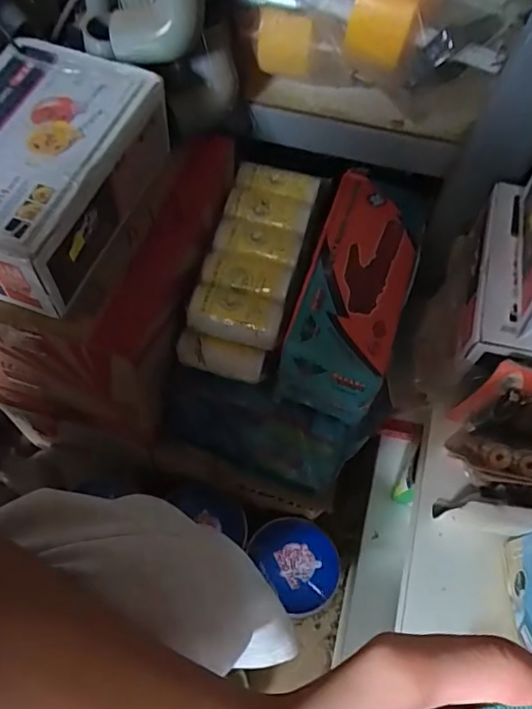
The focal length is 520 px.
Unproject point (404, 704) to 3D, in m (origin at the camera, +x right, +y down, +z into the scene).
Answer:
(0.042, 0.106, 0.152)

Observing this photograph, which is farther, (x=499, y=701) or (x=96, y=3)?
(x=96, y=3)

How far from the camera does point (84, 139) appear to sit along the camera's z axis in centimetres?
44.4

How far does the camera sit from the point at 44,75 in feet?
1.538

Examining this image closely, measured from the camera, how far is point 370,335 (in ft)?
1.624

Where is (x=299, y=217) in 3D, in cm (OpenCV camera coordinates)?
(3.3, -14.2, 57.1)

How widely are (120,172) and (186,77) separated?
0.471 ft

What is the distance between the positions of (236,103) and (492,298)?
12.87 inches

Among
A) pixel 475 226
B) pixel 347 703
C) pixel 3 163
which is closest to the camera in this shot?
pixel 347 703

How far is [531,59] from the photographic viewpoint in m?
0.455

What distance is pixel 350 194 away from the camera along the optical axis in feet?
1.984

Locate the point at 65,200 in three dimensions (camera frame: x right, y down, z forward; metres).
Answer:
(-0.157, -0.119, 0.407)

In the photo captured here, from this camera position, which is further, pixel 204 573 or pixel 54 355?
pixel 54 355

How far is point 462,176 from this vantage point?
565 millimetres

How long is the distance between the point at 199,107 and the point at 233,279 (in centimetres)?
18.0

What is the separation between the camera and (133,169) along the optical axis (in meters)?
0.467

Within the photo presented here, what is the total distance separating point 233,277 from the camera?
1.722 feet

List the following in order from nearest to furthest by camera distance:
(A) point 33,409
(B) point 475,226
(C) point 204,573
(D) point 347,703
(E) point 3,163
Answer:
(D) point 347,703 < (C) point 204,573 < (E) point 3,163 < (B) point 475,226 < (A) point 33,409

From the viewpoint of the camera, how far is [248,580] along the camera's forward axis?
316 mm

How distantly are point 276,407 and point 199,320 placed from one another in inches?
4.62

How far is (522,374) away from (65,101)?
440 mm

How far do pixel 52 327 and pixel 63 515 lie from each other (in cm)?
18.1
